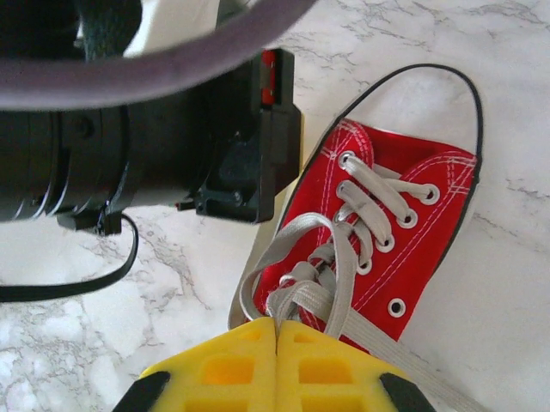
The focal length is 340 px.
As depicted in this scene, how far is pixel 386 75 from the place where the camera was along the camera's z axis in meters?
0.23

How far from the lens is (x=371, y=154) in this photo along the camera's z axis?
0.550ft

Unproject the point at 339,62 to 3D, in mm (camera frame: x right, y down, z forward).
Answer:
(46, -105, 240)

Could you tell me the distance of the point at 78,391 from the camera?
220 mm

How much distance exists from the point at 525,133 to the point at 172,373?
0.718 feet

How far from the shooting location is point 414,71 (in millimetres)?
221

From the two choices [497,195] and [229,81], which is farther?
[497,195]

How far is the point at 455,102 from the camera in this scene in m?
0.21

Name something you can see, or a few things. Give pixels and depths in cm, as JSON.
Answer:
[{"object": "shoe", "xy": [413, 214], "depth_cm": 15.5}]

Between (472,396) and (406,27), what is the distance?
0.749 feet

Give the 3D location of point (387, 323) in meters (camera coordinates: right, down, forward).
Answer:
(0.049, 0.050, 0.148)

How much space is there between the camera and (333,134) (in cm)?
18.4

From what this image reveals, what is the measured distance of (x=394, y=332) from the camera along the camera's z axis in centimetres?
14.8

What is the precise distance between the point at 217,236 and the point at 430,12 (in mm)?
212

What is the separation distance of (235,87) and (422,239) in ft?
0.34

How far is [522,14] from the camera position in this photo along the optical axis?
0.696 ft

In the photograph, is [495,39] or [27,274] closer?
[495,39]

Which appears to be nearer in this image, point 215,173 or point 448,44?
point 215,173
